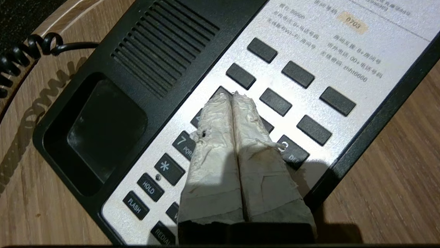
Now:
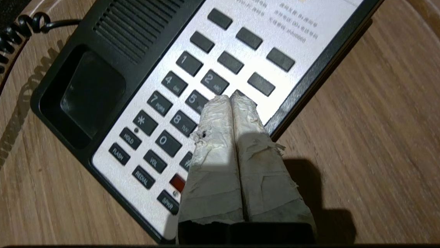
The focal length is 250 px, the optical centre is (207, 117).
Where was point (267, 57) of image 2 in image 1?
[321, 97]
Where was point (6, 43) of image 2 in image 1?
[12, 64]
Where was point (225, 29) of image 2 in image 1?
[268, 62]
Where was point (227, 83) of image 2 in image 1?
[272, 126]
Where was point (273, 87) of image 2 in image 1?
[330, 134]
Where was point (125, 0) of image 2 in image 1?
[149, 24]
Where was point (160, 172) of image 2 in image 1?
hidden
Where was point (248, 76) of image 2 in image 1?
[297, 119]
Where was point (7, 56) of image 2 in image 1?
[12, 79]
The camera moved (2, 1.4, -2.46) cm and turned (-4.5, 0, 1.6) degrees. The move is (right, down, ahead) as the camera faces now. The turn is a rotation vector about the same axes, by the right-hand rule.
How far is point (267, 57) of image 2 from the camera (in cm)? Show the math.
Match in image 1: (321, 97)
Lens distortion: small
Without the rotation = (321, 97) rotated by (4.5, 0, -1.6) degrees = (321, 74)
Parallax in x = 321 − 267 = 54 px
Pixels from centre = 321 − 207 = 114 px
Depth = (focal length × move right − pixels from centre × move ahead) / parallax = (250 × 2 − 114 × (-2.46)) / 54 = (500 − (-280.44)) / 54 = 780.44 / 54 = 14.5 cm
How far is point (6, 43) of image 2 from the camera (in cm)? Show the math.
Match in image 1: (12, 64)
Lens distortion: small
Without the rotation = (12, 64) rotated by (4.5, 0, -1.6) degrees = (7, 49)
Parallax in y = 49 − 43 = 6 px, too small to triangulate
Depth ≈ 19.4 cm
